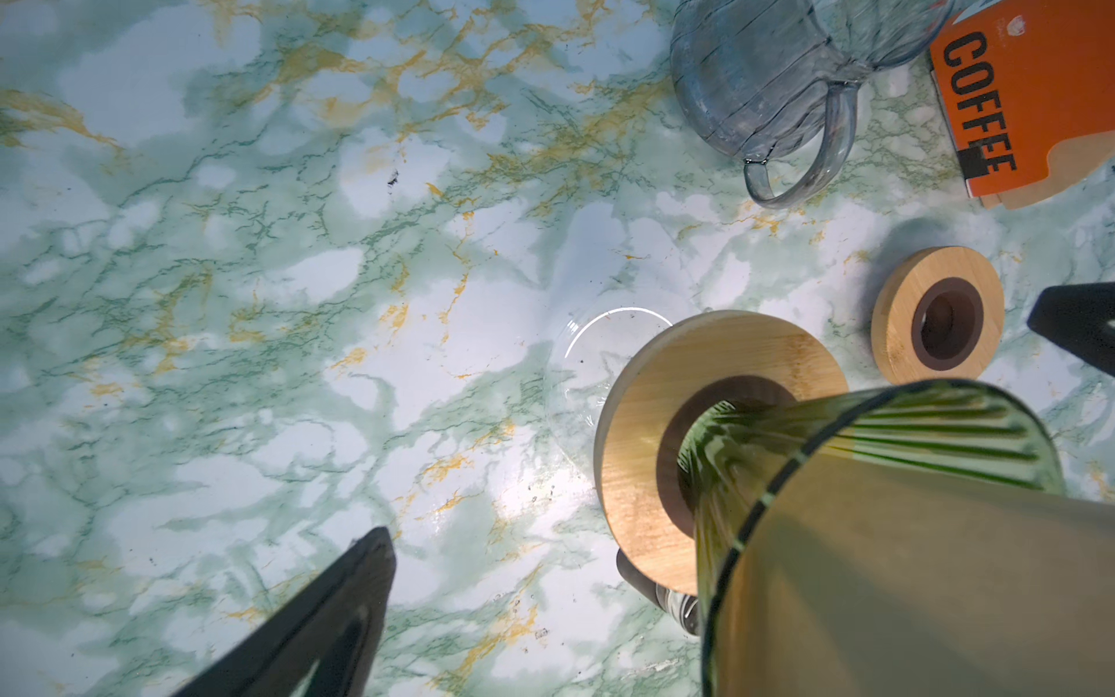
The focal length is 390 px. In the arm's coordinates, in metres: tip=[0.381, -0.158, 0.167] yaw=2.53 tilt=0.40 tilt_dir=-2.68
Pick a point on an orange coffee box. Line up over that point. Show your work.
Orange coffee box: at (1014, 91)
Spot straight below the gripper: (528, 379)
Error right in the image: about 0.295 m
Error up in the image: about 0.163 m
Image right, in the arm's axes = (cos(yaw), sin(yaw)) = (cos(2.53), sin(2.53)) = (-0.819, 0.574)
Image up, in the arm's axes = (-sin(yaw), cos(yaw)) = (-0.574, -0.819)
Move = error right * image right + error up * image up = 0.295 * (-0.819, 0.574) + 0.163 * (-0.574, -0.819) = (-0.335, 0.036) m
Goal = tip + move = (0.381, -0.158) + (-0.335, 0.036) = (0.046, -0.122) m
Length of the move = sqrt((-0.335)^2 + 0.036^2) = 0.337 m
Lined up before moving (within 0.02 m)? 0.337 >= 0.02, so no
